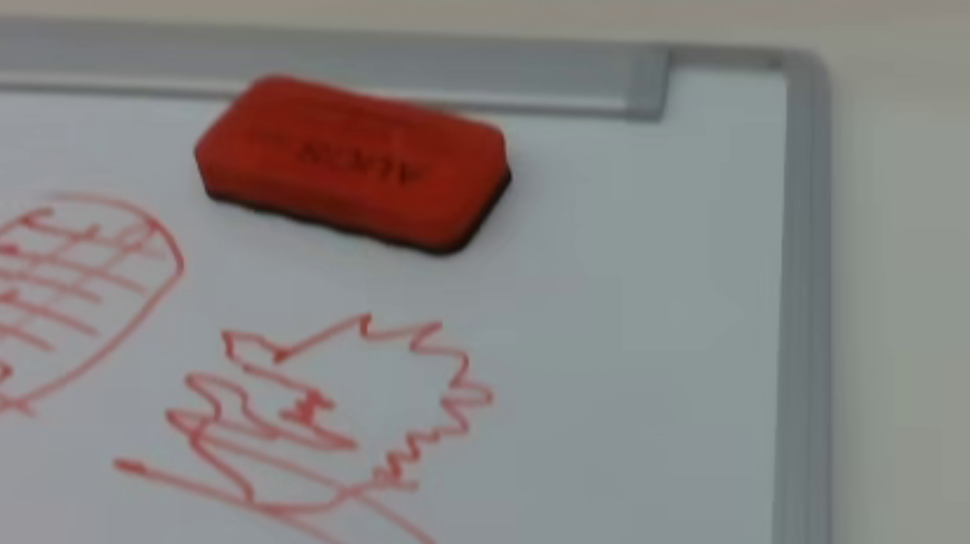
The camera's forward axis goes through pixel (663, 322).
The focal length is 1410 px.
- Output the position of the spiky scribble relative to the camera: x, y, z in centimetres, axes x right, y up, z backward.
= (-11.0, -3.5, -45.2)
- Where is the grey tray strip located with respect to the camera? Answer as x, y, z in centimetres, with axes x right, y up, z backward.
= (-25.1, 11.4, -59.1)
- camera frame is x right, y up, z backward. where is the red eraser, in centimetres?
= (-11.0, 5.6, -50.9)
